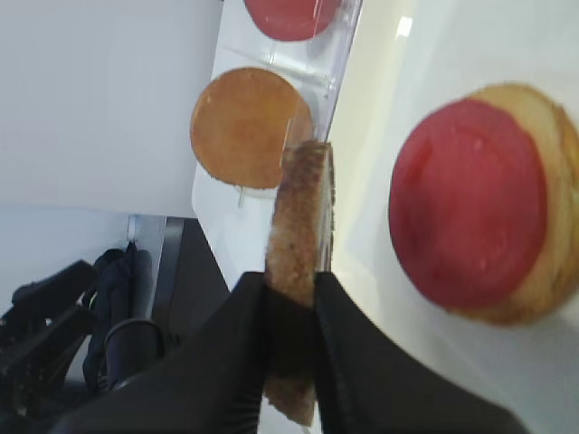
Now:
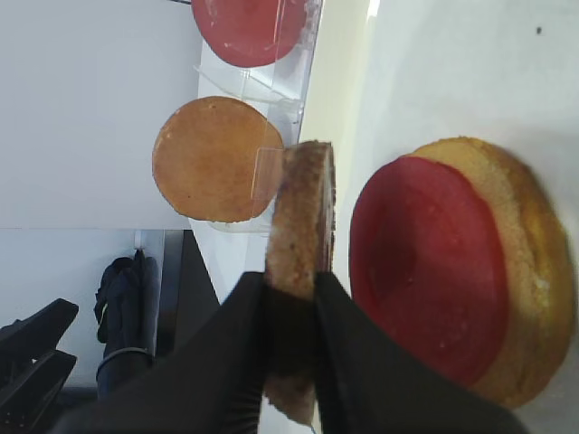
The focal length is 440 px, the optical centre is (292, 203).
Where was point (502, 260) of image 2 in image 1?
[546, 179]
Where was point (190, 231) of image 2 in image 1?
[193, 220]
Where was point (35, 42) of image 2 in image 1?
[56, 21]
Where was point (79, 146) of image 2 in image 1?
[90, 126]
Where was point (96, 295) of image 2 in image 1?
hidden
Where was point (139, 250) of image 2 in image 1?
[132, 243]
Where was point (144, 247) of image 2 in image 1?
[137, 239]
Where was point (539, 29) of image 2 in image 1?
out of view
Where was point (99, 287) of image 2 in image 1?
hidden
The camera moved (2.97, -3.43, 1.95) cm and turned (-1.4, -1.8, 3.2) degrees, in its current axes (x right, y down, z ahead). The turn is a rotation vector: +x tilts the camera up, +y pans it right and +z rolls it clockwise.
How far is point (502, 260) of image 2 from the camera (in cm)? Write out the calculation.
Match in image 1: (546, 179)
Lens distortion: small
Without the rotation = (546, 179) rotated by (1.4, 1.8, -3.2) degrees = (563, 153)
Disparity in y = 153 - 260 = -107 px
Pixels from centre = 153 - 203 = -50 px
Depth = (focal length * move down - pixels from centre * move ahead) / disparity = (440 * (-3.43) - (-50) * 1.95) / (-107) = (-1509.2 - (-97.5)) / (-107) = -1411.7 / (-107) = 13.2 cm
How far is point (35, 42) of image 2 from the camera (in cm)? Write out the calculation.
Match in image 1: (56, 21)
Lens distortion: small
Without the rotation = (56, 21) rotated by (1.4, 1.8, -3.2) degrees = (61, 24)
Disparity in x = 61 - 35 = 26 px
Pixels from centre = 61 - 292 = -231 px
Depth = (focal length * move right - pixels from centre * move ahead) / disparity = (440 * 2.97 - (-231) * 1.95) / 26 = (1306.8 - (-450.45)) / 26 = 1757.25 / 26 = 67.6 cm
